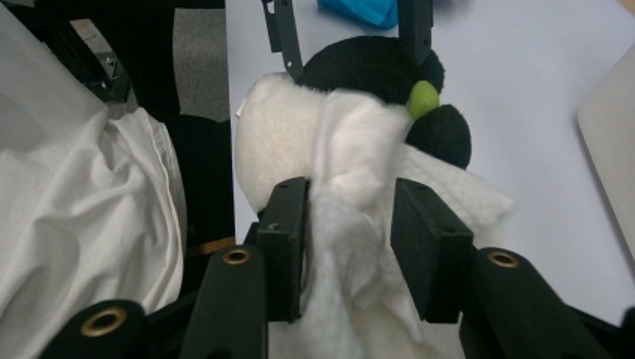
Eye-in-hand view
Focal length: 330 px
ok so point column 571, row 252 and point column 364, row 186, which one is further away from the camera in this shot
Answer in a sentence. Of point column 571, row 252 and point column 364, row 186, the camera is farther from point column 571, row 252.
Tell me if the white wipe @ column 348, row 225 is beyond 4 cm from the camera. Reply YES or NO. YES
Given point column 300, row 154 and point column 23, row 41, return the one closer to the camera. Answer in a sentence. Measured from the camera, the closer of point column 300, row 154 and point column 23, row 41 is point column 300, row 154.
